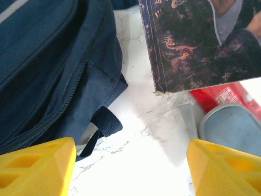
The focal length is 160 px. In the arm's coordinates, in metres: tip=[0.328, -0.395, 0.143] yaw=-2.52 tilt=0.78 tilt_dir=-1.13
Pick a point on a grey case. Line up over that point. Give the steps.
Grey case: pixel (233, 126)
Spot straight below the gripper: (115, 141)
Offset right in the image ≈ 0.148 m
Offset up in the image ≈ 0.021 m
Image right, in the arm's axes = (cos(yaw), sin(yaw)) = (cos(-2.52), sin(-2.52)) = (-0.813, -0.582)
Image up, in the arm's axes = (-sin(yaw), cos(yaw)) = (0.582, -0.813)
Move = offset right * image right + offset up * image up = 0.148 * (-0.813, -0.582) + 0.021 * (0.582, -0.813) = (-0.108, -0.103) m
Goal = tip + move = (0.328, -0.395) + (-0.108, -0.103) = (0.220, -0.498) m
Distance to move = sqrt((-0.108)^2 + (-0.103)^2) = 0.149 m
Lined up already (within 0.02 m)? 0.149 >= 0.02, so no
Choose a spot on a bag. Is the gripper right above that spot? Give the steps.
Bag: pixel (49, 69)
Spot straight below the gripper: (115, 141)
Offset right in the image ≈ -0.076 m
Offset up in the image ≈ 0.071 m
Image right, in the arm's axes = (cos(yaw), sin(yaw)) = (cos(-2.52), sin(-2.52)) = (-0.813, -0.582)
Image up, in the arm's axes = (-sin(yaw), cos(yaw)) = (0.582, -0.813)
Move = offset right * image right + offset up * image up = -0.076 * (-0.813, -0.582) + 0.071 * (0.582, -0.813) = (0.103, -0.013) m
Goal = tip + move = (0.328, -0.395) + (0.103, -0.013) = (0.431, -0.408) m
Distance to move = sqrt(0.103^2 + (-0.013)^2) = 0.104 m
Lined up (within 0.02 m)? 0.104 >= 0.02, so no
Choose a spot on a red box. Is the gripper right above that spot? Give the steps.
Red box: pixel (228, 96)
Spot straight below the gripper: (115, 141)
Offset right in the image ≈ 0.171 m
Offset up in the image ≈ 0.069 m
Image right, in the arm's axes = (cos(yaw), sin(yaw)) = (cos(-2.52), sin(-2.52)) = (-0.813, -0.582)
Image up, in the arm's axes = (-sin(yaw), cos(yaw)) = (0.582, -0.813)
Move = offset right * image right + offset up * image up = 0.171 * (-0.813, -0.582) + 0.069 * (0.582, -0.813) = (-0.099, -0.156) m
Goal = tip + move = (0.328, -0.395) + (-0.099, -0.156) = (0.229, -0.551) m
Distance to move = sqrt((-0.099)^2 + (-0.156)^2) = 0.185 m
Lined up (within 0.02 m)? 0.185 >= 0.02, so no
